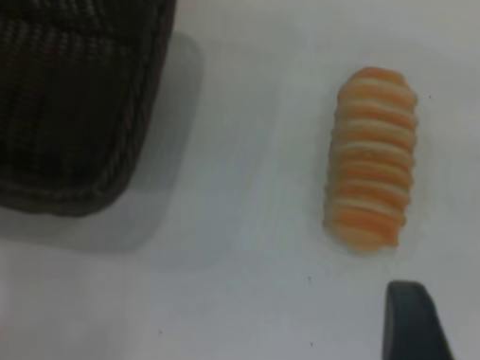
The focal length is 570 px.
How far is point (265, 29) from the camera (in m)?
0.509
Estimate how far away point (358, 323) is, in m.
0.406
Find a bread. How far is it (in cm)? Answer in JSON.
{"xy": [372, 160], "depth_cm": 41.3}
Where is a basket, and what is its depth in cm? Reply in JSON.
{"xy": [80, 17], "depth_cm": 45.0}
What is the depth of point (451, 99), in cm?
48.1
